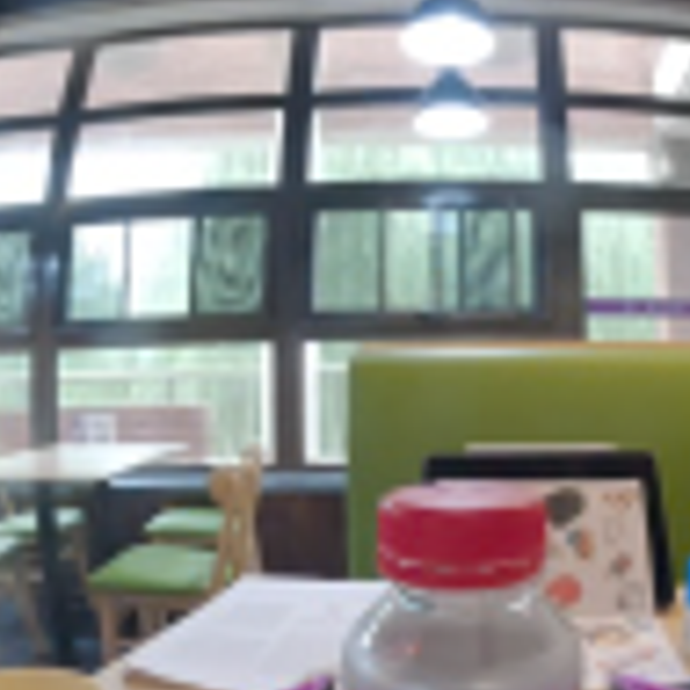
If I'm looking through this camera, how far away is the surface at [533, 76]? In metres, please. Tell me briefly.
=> Around 3.08 metres.
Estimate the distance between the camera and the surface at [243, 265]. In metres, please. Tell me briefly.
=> Its depth is about 3.14 metres.
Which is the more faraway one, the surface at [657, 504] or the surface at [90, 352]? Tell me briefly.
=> My answer is the surface at [90, 352].
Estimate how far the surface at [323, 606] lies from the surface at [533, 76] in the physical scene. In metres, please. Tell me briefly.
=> Estimated: 3.16 metres.
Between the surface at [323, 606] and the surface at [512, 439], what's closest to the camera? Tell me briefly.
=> The surface at [323, 606], by the look of it.
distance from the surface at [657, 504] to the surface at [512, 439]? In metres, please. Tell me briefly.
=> Estimated: 0.58 metres.
